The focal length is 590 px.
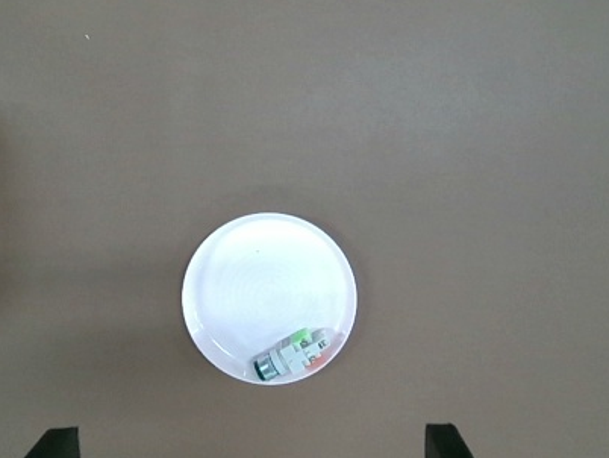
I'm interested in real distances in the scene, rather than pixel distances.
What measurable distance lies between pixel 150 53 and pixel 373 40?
232 mm

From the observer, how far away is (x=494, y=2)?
1.979 ft

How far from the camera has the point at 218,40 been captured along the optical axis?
23.84 inches

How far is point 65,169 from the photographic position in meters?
0.618

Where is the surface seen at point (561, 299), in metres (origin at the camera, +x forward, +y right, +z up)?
(0.636, 0.277, -0.076)

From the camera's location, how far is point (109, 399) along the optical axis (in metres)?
0.645

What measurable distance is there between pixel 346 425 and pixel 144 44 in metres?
0.463

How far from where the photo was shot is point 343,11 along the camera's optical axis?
603 millimetres

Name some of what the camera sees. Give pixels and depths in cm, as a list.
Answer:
- pale pink plate (252, 267): 62.8 cm

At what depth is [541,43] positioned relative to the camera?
608mm

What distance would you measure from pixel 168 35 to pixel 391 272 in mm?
342

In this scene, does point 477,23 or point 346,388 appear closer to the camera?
point 477,23

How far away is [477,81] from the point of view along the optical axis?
61.2 cm

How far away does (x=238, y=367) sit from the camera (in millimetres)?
630

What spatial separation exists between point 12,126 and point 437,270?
1.568ft

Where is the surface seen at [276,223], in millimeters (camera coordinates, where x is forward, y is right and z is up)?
(619, -30, 6)
